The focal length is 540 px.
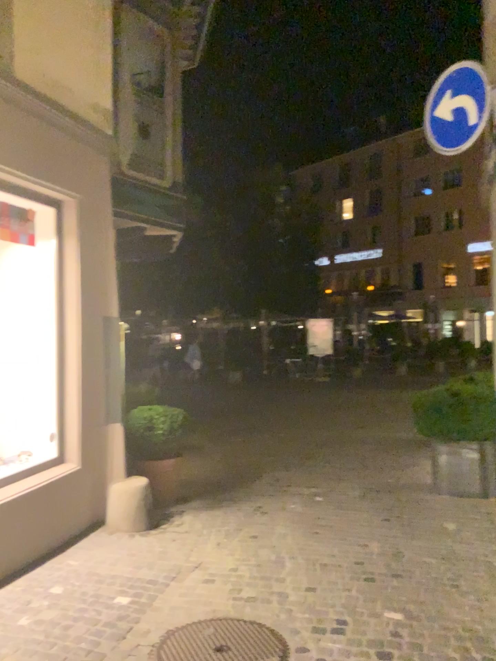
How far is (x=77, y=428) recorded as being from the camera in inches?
184

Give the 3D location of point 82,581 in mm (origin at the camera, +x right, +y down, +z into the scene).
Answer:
(-1119, 1757, 3709)

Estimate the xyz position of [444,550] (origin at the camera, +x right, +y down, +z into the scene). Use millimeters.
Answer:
(1499, 1722, 4133)

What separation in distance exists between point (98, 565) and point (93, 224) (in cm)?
274

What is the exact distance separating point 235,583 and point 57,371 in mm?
2295

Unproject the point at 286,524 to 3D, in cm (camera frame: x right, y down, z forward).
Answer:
(35, 177, 479)

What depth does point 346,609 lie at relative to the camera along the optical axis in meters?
3.27

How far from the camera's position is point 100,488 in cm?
487

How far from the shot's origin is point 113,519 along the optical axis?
15.3 ft

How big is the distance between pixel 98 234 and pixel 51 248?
0.41 meters

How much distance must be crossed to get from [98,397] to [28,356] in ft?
2.29

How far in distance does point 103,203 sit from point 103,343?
1242mm

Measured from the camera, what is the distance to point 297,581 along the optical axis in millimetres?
3701

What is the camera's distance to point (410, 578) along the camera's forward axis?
3.70 meters

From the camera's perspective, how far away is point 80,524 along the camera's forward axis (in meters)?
4.53

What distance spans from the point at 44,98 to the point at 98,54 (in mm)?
1005

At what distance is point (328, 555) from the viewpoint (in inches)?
162

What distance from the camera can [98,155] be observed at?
4691 mm
